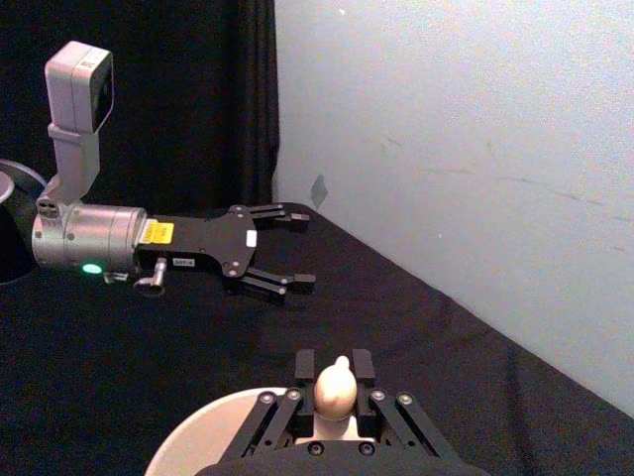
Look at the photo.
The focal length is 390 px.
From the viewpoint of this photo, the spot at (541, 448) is 31 cm away.
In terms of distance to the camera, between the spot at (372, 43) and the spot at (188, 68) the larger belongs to the spot at (188, 68).
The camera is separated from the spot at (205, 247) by 33 cm.
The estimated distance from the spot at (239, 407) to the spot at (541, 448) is 24 cm.
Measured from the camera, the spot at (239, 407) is 26 cm away.
